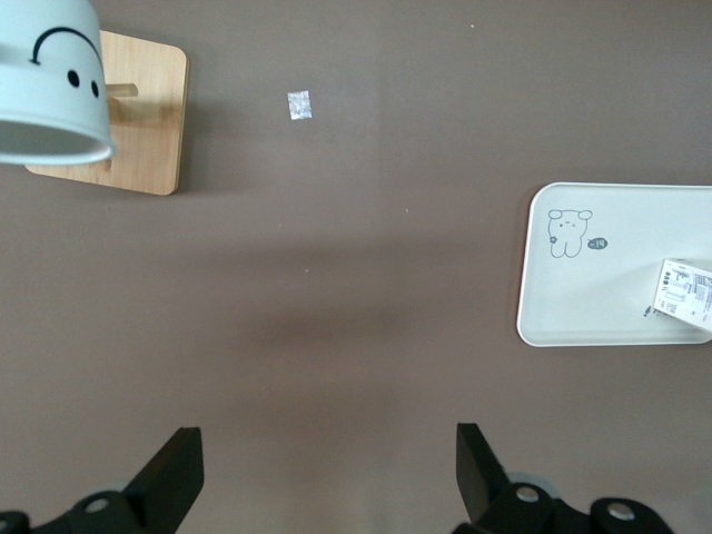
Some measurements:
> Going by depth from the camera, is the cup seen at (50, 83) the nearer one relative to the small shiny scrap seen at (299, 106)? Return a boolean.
true
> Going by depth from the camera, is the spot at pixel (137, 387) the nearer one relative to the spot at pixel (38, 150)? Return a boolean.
false
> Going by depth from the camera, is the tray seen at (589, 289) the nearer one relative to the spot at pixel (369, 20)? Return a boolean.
false
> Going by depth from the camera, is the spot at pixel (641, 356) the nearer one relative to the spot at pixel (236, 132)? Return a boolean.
false
